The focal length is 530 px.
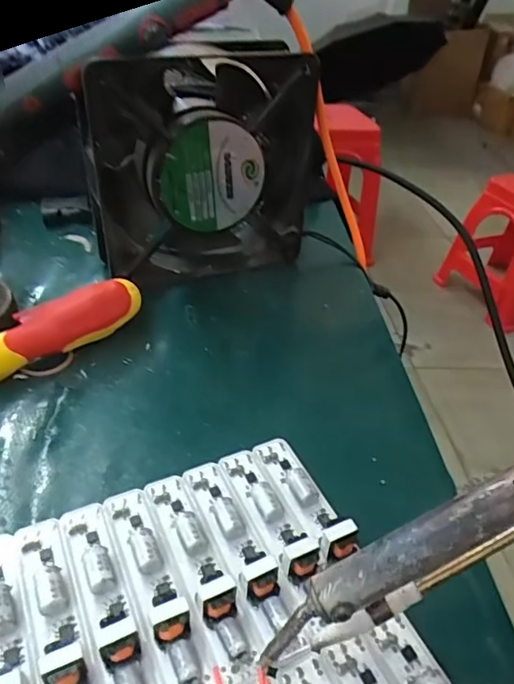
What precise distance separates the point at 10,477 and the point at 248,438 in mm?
93

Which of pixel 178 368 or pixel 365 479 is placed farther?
pixel 178 368

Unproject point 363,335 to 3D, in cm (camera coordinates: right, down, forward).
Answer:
(5.7, -0.4, 28.4)

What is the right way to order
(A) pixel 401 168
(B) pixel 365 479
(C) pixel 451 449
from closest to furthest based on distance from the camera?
(B) pixel 365 479 → (C) pixel 451 449 → (A) pixel 401 168

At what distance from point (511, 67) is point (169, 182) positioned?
269.9cm

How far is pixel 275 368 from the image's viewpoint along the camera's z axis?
0.26 metres

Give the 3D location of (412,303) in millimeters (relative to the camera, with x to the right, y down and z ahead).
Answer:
(463, -114, 1579)

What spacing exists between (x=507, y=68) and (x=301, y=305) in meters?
2.65

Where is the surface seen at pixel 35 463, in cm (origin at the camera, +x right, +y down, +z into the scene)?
(-8.7, 4.7, 20.7)

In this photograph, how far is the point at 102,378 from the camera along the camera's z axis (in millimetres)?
248

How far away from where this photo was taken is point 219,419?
0.764 feet

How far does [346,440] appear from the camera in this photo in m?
0.23

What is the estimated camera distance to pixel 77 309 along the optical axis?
9.90 inches

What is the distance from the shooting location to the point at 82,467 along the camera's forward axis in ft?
0.69

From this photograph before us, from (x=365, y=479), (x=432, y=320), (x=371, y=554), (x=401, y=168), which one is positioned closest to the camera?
(x=371, y=554)

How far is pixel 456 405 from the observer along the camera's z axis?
3.921 ft

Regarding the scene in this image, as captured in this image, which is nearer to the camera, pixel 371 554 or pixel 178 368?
pixel 371 554

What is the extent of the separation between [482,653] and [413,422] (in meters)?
0.10

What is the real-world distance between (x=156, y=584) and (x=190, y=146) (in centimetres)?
20.8

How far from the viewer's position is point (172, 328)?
0.28 meters

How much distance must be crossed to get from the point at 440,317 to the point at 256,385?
1.43 meters

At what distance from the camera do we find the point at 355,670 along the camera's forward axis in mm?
154

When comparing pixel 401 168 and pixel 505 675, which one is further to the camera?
pixel 401 168
